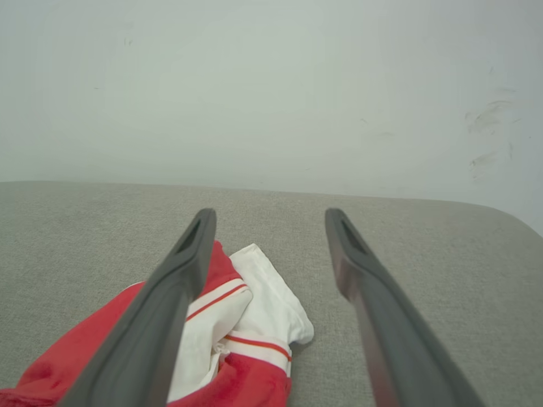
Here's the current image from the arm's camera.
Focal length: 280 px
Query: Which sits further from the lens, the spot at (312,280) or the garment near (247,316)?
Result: spot at (312,280)
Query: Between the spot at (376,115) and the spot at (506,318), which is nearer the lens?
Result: spot at (506,318)
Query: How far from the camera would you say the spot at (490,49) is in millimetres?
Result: 481
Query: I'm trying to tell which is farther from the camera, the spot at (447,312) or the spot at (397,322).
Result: spot at (447,312)
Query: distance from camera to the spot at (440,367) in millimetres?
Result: 56
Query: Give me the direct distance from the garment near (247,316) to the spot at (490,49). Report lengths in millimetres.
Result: 609
